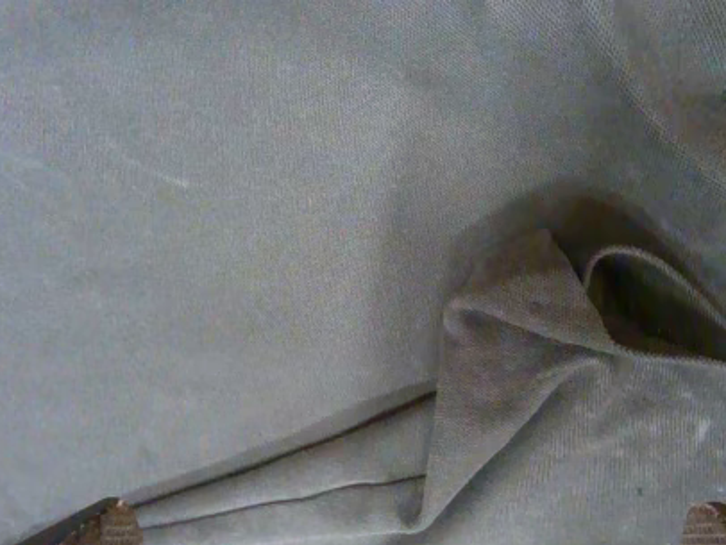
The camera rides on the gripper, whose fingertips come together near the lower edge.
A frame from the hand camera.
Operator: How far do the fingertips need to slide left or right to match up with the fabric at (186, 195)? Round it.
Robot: left by 8 cm
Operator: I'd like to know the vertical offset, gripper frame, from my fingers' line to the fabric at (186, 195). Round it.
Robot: up by 3 cm
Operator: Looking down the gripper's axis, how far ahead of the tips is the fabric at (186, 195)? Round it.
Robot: 13 cm
